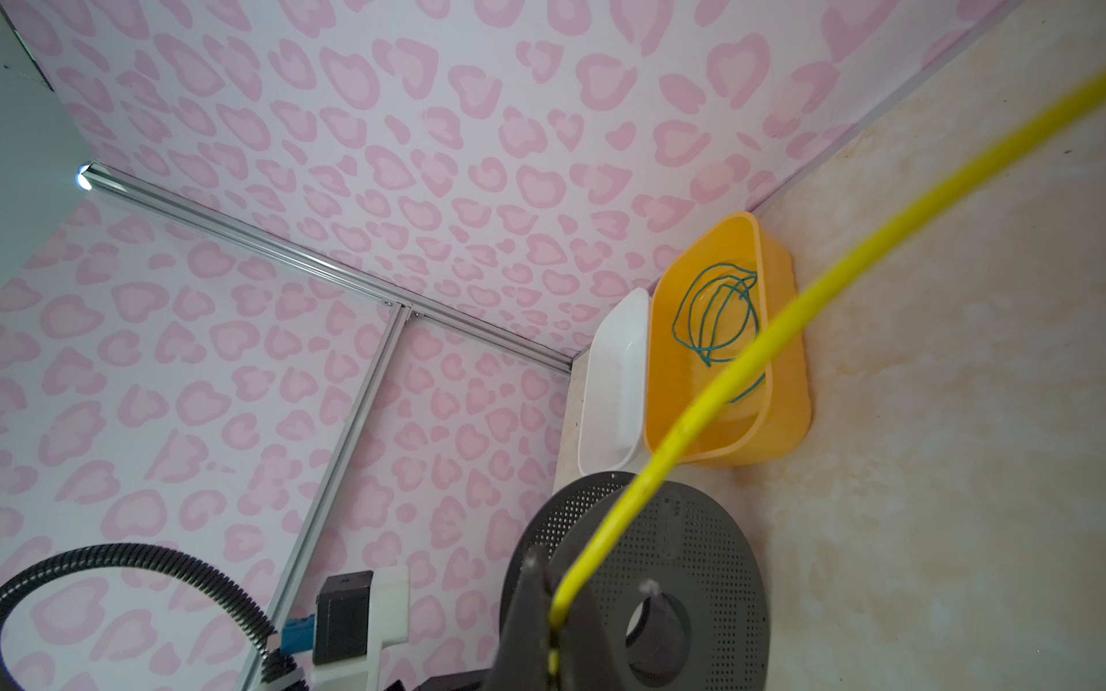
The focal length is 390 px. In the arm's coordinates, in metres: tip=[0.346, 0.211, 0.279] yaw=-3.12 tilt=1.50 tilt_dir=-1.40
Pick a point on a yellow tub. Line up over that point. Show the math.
Yellow tub: pixel (758, 428)
Spot straight below the gripper: right of the picture
Offset right in the picture ~ -0.042 m
Offset up in the picture ~ 0.159 m
Picture right, in the arm's axes = (cos(yaw), sin(yaw)) = (cos(-3.12), sin(-3.12)) = (-1.000, -0.022)
Picture up, in the arm's axes = (-sin(yaw), cos(yaw)) = (0.022, -1.000)
Move = offset right * picture right + offset up * picture up = -0.042 * (-1.000, -0.022) + 0.159 * (0.022, -1.000) = (0.045, -0.158) m
Target = tip + move = (0.346, 0.211) + (0.045, -0.158) = (0.391, 0.053) m
Distance to move = sqrt(0.045**2 + (-0.158)**2) = 0.164 m
Lined up already (within 0.02 m)? 0.164 >= 0.02, so no
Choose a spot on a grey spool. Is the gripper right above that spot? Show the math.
Grey spool: pixel (681, 553)
Spot straight below the gripper: right of the picture
Offset right in the picture ~ -0.124 m
Offset up in the picture ~ 0.100 m
Picture right, in the arm's axes = (cos(yaw), sin(yaw)) = (cos(-3.12), sin(-3.12)) = (-1.000, -0.022)
Picture up, in the arm's axes = (-sin(yaw), cos(yaw)) = (0.022, -1.000)
Move = offset right * picture right + offset up * picture up = -0.124 * (-1.000, -0.022) + 0.100 * (0.022, -1.000) = (0.126, -0.097) m
Target = tip + move = (0.346, 0.211) + (0.126, -0.097) = (0.472, 0.114) m
Distance to move = sqrt(0.126**2 + (-0.097)**2) = 0.159 m
Lined up (within 0.02 m)? 0.159 >= 0.02, so no
